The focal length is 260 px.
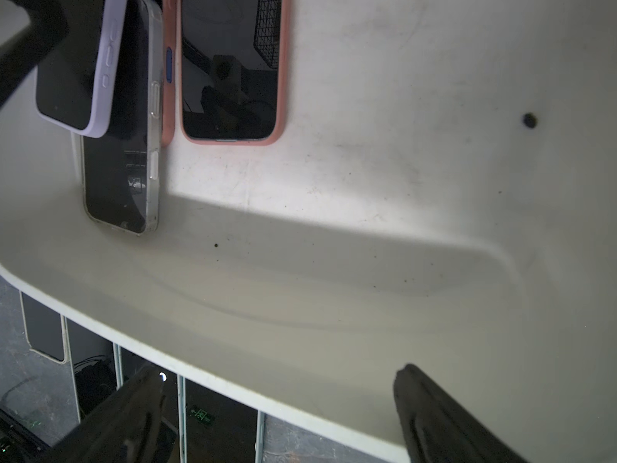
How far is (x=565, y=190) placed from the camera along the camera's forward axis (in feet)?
0.443

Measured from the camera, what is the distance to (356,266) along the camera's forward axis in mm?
170

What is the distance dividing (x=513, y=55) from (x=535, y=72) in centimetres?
1.2

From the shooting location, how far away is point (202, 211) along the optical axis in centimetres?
19.1

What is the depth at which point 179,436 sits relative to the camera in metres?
0.232

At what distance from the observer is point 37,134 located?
0.182 m

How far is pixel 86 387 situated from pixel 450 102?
0.406 metres

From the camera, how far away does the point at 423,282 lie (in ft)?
0.533

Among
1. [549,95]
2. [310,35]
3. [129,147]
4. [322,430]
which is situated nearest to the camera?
[322,430]

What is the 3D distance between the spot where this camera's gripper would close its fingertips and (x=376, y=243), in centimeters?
9.6

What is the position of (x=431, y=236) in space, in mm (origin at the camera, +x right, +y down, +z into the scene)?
(68, 3, 154)

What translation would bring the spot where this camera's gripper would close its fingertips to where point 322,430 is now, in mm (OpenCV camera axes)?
(15, 20, 5)

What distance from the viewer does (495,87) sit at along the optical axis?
0.136 metres

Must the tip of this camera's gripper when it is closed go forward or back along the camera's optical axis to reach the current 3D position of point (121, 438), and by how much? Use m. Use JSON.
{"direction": "back", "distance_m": 0.029}

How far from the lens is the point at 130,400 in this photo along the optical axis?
70 millimetres

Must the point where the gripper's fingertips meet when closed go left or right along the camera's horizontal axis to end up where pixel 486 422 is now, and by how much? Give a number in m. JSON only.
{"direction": "right", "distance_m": 0.077}

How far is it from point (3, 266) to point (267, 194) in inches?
6.94

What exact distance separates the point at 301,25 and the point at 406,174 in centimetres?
10.2

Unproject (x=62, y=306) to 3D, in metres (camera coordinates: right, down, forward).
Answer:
(-0.142, 0.040, 0.133)

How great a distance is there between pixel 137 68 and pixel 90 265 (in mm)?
133

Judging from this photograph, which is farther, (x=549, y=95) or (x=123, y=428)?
(x=549, y=95)

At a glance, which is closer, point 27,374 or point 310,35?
point 310,35

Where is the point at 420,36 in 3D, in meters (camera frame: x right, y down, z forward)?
(0.057, -0.093, 0.140)

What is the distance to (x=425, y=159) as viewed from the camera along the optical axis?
0.489 ft

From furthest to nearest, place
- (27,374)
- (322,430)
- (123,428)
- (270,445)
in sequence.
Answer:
(27,374), (270,445), (322,430), (123,428)

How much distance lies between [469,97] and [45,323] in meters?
0.429

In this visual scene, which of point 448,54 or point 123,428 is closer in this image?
point 123,428
